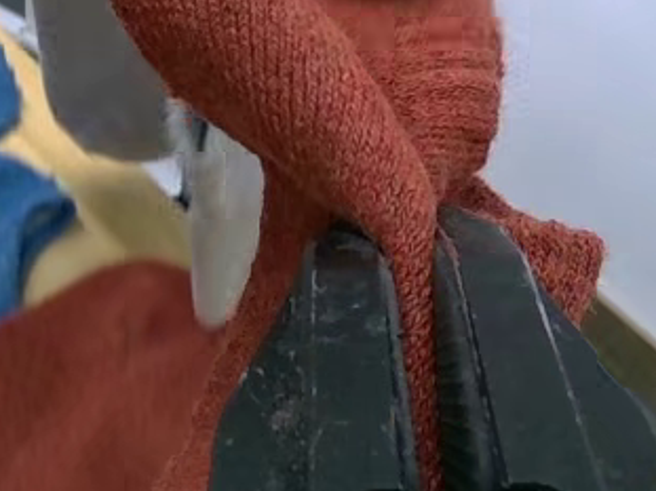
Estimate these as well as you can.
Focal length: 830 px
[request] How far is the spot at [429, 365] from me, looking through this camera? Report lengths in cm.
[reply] Its depth is about 7.9 cm.
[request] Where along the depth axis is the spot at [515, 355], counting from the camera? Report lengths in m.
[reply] Depth: 0.070 m.
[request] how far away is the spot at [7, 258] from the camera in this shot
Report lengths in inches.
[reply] That's 12.4 in.
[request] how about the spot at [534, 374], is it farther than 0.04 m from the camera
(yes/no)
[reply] Yes
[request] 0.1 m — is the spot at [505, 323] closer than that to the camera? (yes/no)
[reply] Yes
